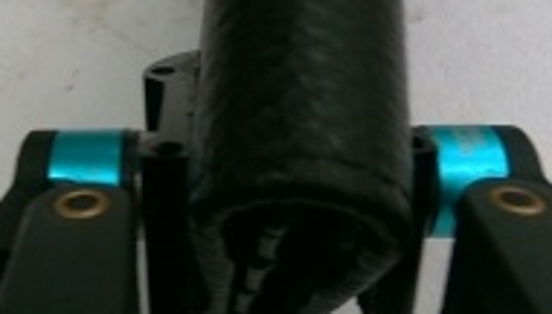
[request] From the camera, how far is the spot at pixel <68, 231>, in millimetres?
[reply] Roughly 68 millimetres.
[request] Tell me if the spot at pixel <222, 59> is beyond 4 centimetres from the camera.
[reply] Yes.
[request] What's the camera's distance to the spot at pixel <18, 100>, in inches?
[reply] Roughly 6.5 inches.
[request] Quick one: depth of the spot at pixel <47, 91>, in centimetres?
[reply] Roughly 16.6 centimetres.
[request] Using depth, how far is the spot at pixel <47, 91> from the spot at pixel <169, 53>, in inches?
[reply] Roughly 1.4 inches.
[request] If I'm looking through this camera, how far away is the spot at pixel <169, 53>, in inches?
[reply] Roughly 6.7 inches.
